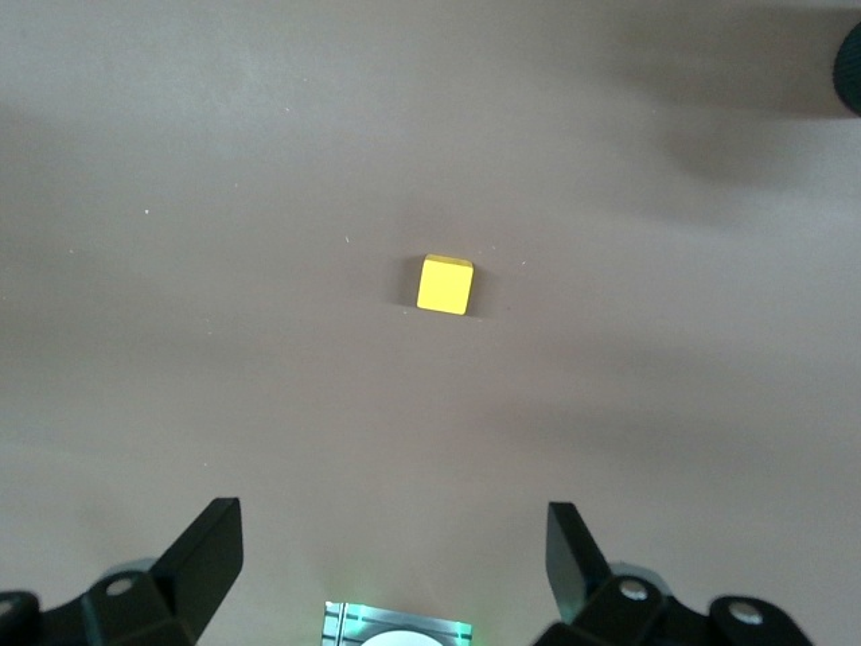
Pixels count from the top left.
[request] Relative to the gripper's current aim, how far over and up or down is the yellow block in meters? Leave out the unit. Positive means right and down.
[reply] +0.03, -0.07
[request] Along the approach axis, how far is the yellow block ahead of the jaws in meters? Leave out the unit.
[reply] 0.36
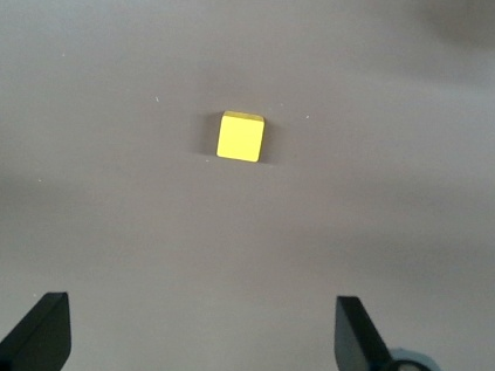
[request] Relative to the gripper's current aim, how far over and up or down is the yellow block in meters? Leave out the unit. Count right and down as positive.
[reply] +0.02, -0.02
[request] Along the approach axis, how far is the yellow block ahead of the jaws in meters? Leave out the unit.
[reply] 0.37
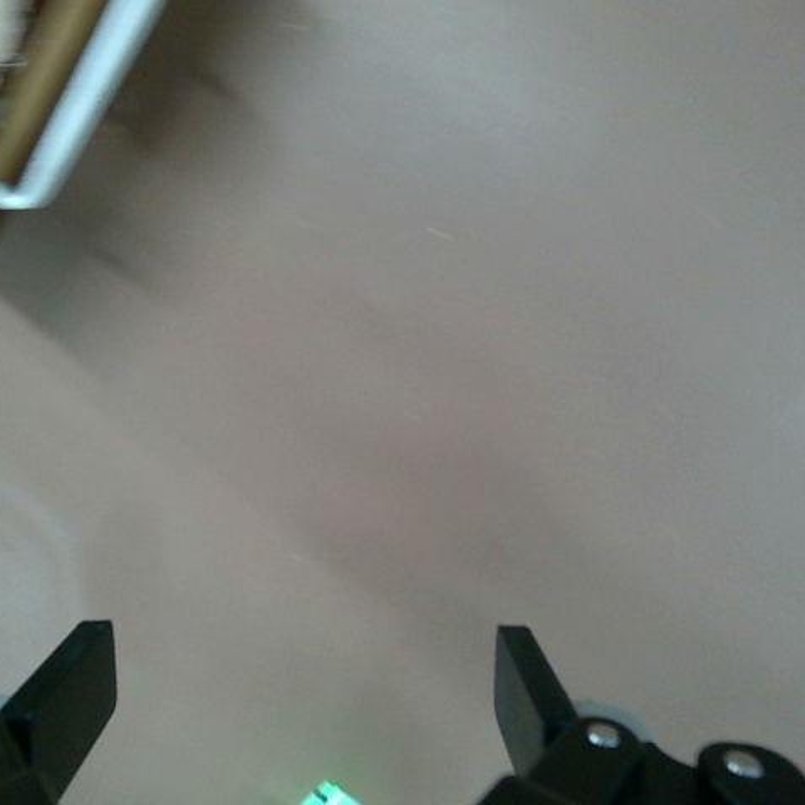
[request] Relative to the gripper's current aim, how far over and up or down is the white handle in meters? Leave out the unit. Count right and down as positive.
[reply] -0.15, -0.22
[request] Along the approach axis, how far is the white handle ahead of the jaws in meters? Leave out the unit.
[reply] 0.26
